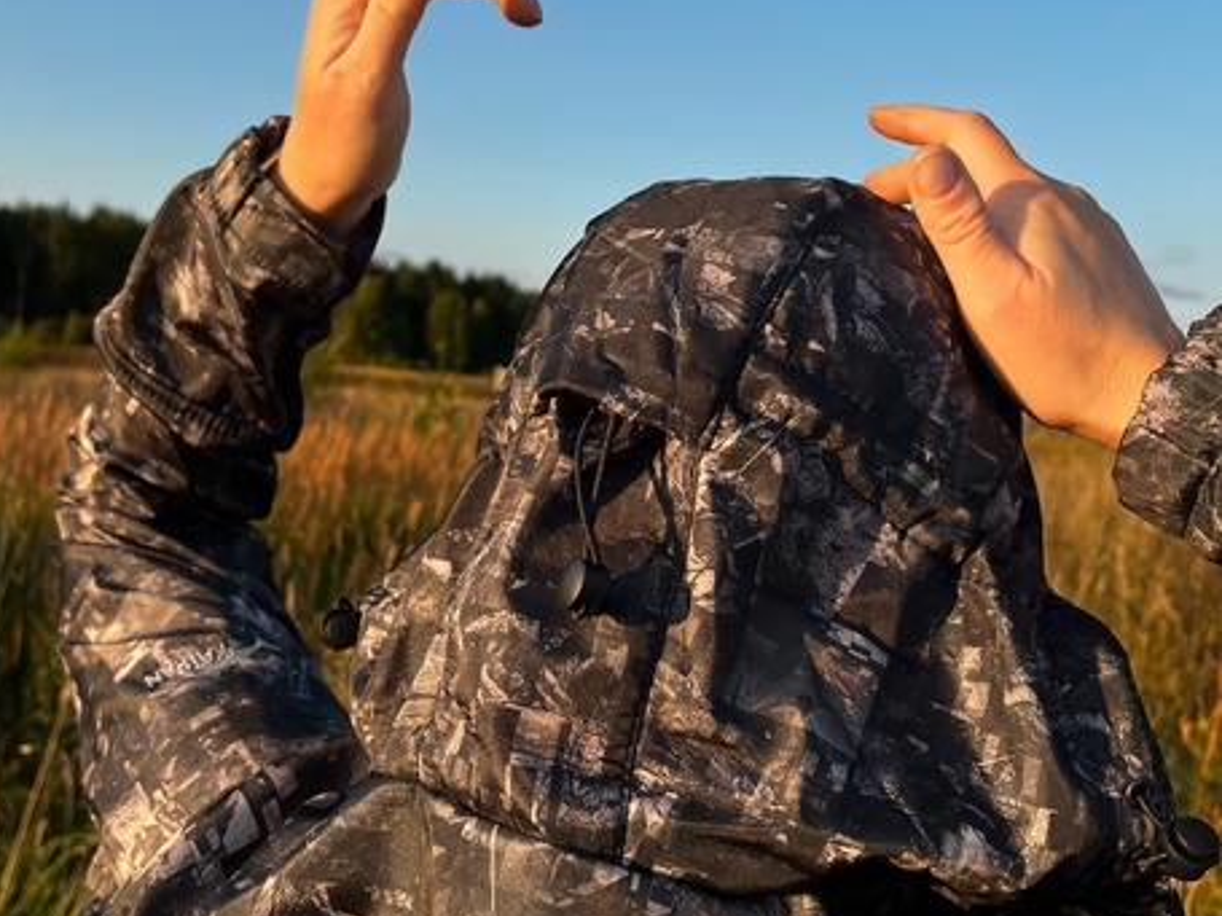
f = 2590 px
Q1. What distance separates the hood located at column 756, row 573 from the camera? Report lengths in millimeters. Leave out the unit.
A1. 1007

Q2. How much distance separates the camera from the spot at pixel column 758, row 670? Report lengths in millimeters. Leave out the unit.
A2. 1000

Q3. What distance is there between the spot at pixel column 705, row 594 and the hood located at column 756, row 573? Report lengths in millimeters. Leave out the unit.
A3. 23

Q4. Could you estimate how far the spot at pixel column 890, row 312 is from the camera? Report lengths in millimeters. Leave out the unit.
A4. 1059

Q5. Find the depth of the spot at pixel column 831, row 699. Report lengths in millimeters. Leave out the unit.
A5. 997

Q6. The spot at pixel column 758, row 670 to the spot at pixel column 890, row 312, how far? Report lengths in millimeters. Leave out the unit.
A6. 163

